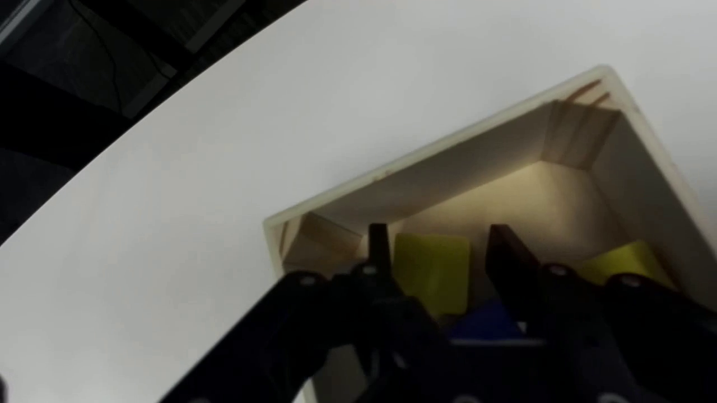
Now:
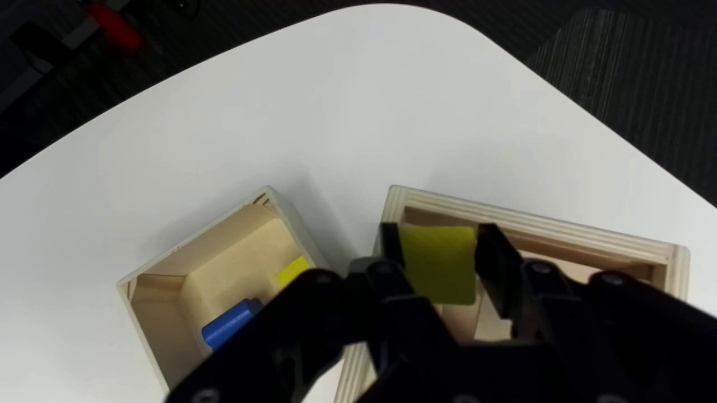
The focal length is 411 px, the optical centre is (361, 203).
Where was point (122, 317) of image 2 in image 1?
hidden
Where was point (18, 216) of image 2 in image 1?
[116, 205]
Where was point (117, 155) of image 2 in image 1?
[247, 113]
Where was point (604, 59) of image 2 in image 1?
out of view
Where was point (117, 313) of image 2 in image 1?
hidden
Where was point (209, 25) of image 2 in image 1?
hidden
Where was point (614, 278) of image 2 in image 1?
on the gripper
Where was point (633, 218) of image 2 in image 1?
out of view
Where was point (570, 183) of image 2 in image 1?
out of view
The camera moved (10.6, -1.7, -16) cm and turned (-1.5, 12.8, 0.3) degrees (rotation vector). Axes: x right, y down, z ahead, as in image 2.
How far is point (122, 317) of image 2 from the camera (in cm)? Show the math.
Same point in image 1: hidden, so can't triangulate
Depth ≈ 36.0 cm
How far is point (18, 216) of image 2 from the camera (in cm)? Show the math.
Same point in image 1: (116, 205)
Lens distortion: small
Without the rotation = (116, 205) rotated by (1.5, -12.8, -0.3) degrees = (-30, 195)
Shift in x = -30 − 18 = -48 px
Pixels from centre = -30 − 361 = -391 px
Depth = (focal length × move right − pixels from centre × move ahead) ÷ shift = (411 × 10.6 − (-391) × (-16)) ÷ (-48) = (4356.6 − 6256) ÷ (-48) = -1899.4 ÷ (-48) = 39.6 cm
